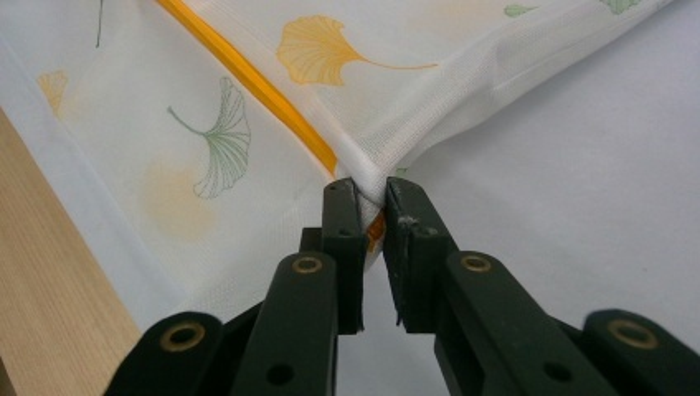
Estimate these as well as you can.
* **measured depth of point <681, 274>:** 12.6 cm
* **measured depth of point <464, 88>:** 12.3 cm
* **measured depth of point <431, 56>:** 17.3 cm
* **measured depth of point <435, 324>:** 7.7 cm
* **measured depth of point <502, 119>:** 15.9 cm
